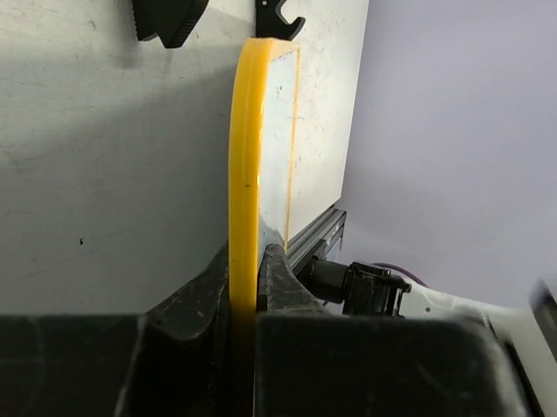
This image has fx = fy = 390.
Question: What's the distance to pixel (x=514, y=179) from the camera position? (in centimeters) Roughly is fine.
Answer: About 75 cm

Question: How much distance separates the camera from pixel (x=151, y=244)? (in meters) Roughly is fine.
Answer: About 0.23 m

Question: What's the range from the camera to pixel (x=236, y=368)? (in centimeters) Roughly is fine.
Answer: About 9 cm

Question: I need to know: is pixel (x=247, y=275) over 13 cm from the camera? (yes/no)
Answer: No

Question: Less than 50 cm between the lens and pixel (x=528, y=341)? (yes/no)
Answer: Yes

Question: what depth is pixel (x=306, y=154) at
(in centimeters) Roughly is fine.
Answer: About 51 cm

